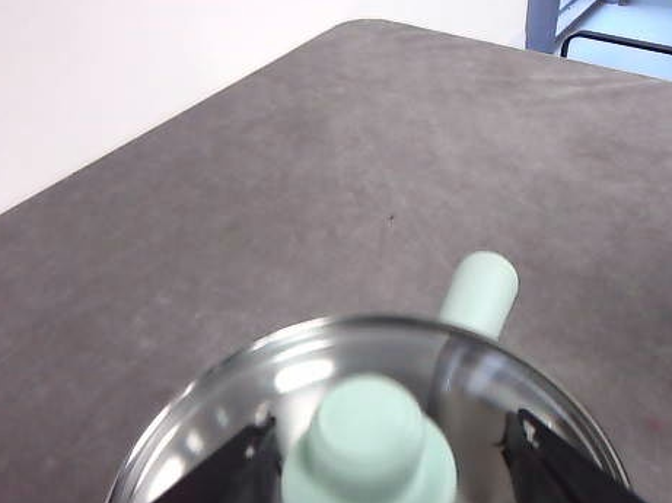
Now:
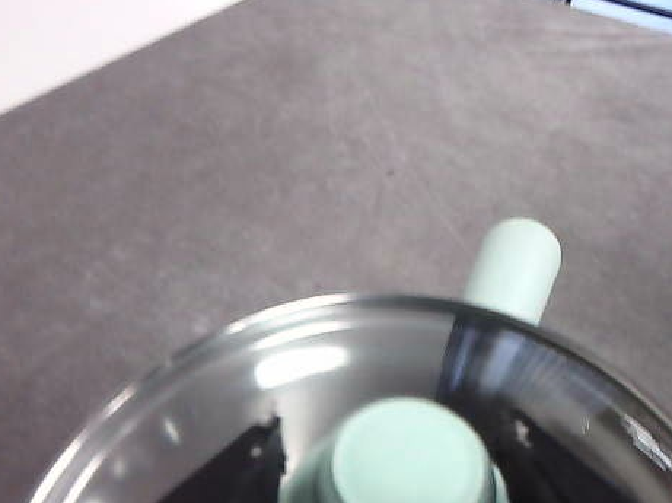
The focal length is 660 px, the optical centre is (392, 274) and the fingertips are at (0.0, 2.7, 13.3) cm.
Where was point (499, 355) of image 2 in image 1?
[455, 358]
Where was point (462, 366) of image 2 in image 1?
[432, 372]
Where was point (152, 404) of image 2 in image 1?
[187, 415]
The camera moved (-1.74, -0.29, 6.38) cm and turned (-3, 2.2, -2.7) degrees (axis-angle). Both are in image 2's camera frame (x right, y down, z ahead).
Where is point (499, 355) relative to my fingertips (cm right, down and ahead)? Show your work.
Match in image 1: (455, 358)
Lens distortion: small
With the camera's turn undone = (455, 358) rotated by (3, -2.2, 2.7) degrees = (426, 325)
Disparity in x = 426 - 499 = -73 px
Pixels from centre = 426 - 392 = 34 px
Depth = (focal length * move right - pixels from centre * move ahead) / disparity = (660 * (-1.74) - 34 * 6.38) / (-73) = (-1148.4 - 216.92) / (-73) = -1365.32 / (-73) = 18.7 cm
Right of the camera = (x - centre x) * depth / focal length = (499 - 392) * 18.7 / 660 = 3.0 cm
Down from the camera = (y - centre y) * depth / focal length = (355 - 274) * 18.7 / 660 = 2.3 cm
Offset = (right, down, depth) - fingertips = (3.0, 2.3, 18.7) - (0.0, 2.7, 13.3) = (3.0, -0.4, 5.4) cm
If I closed now, would that point be between the fingertips? no
